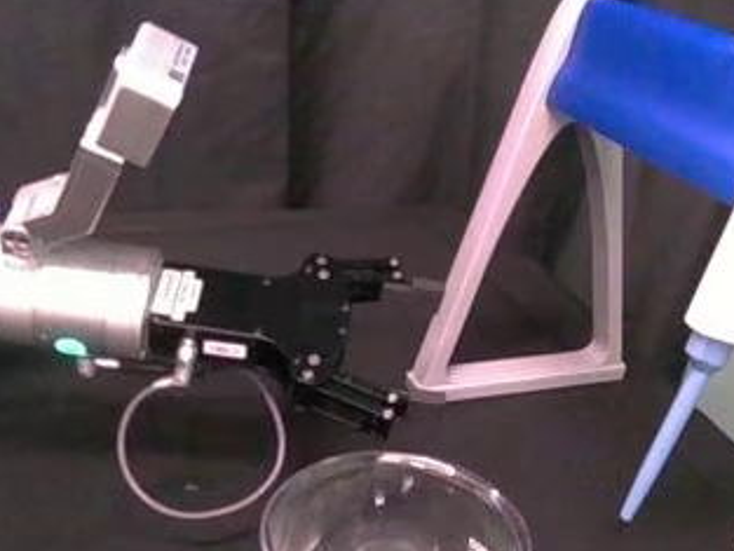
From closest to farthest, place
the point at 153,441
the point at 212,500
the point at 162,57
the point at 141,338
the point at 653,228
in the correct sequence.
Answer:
1. the point at 162,57
2. the point at 141,338
3. the point at 212,500
4. the point at 153,441
5. the point at 653,228

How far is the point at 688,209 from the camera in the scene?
0.999 m

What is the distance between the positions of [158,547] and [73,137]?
0.487 metres

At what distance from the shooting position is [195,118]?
87.0cm

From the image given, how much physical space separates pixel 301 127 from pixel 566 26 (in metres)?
0.410

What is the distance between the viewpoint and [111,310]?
1.464ft

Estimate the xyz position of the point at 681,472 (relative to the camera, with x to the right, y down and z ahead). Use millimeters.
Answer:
(204, 128, 585)

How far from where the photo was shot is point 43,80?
825mm

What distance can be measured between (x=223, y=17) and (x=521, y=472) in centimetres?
49.2

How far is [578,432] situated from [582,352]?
88 mm

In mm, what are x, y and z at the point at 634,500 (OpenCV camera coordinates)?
(125, 105, 422)

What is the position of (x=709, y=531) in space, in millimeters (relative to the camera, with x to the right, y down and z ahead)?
(204, 152, 534)

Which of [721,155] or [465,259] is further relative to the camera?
[465,259]

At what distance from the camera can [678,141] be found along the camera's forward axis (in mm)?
450

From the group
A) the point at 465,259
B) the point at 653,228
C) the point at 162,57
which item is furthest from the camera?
the point at 653,228

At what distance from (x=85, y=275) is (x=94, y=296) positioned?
1.1 cm

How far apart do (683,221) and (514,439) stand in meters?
0.503

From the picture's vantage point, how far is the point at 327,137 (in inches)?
36.31

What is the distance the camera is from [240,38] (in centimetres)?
84.6

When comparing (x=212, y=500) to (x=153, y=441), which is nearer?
(x=212, y=500)

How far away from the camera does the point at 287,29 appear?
2.810ft

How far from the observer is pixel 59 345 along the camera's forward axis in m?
0.455

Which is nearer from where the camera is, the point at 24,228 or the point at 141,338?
the point at 24,228
